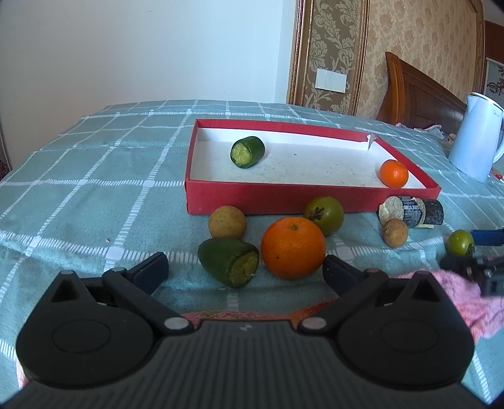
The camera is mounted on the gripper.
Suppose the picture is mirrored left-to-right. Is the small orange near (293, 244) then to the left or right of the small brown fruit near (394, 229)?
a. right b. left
a
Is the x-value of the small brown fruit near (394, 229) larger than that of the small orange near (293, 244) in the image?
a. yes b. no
a
